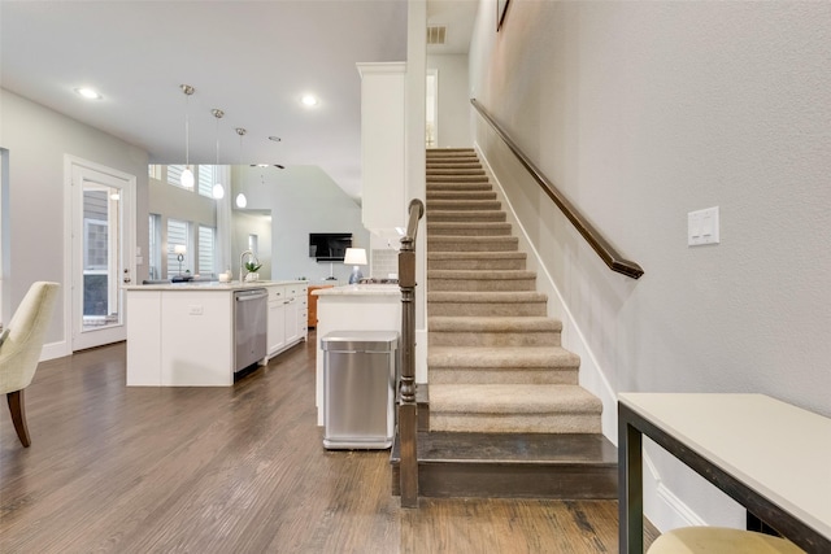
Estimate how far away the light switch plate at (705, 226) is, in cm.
129.8
